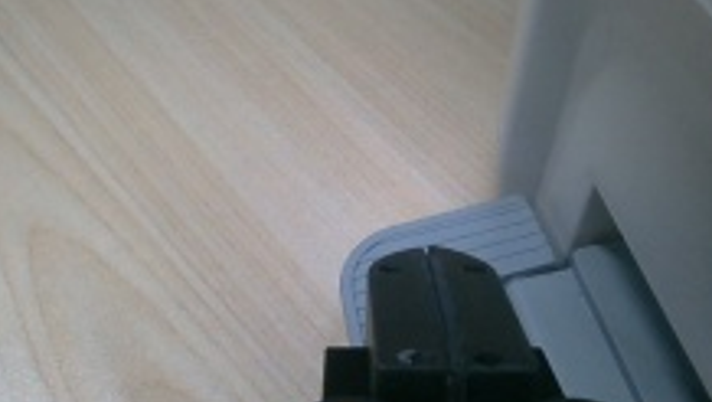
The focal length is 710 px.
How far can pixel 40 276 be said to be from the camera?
0.134 meters

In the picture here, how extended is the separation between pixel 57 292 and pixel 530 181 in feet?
0.289

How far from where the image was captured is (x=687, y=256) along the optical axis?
0.074 meters

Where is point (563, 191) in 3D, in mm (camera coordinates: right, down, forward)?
(30, -1, 102)

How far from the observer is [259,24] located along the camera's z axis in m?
0.190

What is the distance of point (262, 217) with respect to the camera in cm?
14.6

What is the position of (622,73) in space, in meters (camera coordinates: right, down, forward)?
(0.035, -0.016, 0.094)

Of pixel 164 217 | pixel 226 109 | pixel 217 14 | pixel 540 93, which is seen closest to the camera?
pixel 540 93

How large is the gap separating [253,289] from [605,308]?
6.6 cm

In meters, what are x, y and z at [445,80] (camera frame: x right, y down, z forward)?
(0.022, -0.029, 0.178)

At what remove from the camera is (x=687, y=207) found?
0.082 m

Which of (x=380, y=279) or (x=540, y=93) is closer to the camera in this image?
(x=380, y=279)

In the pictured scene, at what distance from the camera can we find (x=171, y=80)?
0.174m

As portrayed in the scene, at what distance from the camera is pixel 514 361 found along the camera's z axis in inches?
2.81

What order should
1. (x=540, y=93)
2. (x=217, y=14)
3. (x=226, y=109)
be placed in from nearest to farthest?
1. (x=540, y=93)
2. (x=226, y=109)
3. (x=217, y=14)

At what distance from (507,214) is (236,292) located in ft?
0.172

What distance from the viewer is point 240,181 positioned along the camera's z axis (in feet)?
0.500

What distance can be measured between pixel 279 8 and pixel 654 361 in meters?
0.141

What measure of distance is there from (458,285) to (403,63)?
0.344ft

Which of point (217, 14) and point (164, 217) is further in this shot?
point (217, 14)

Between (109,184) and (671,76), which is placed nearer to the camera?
(671,76)

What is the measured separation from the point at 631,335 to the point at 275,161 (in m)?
0.088

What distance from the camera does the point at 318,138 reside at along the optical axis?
162 millimetres
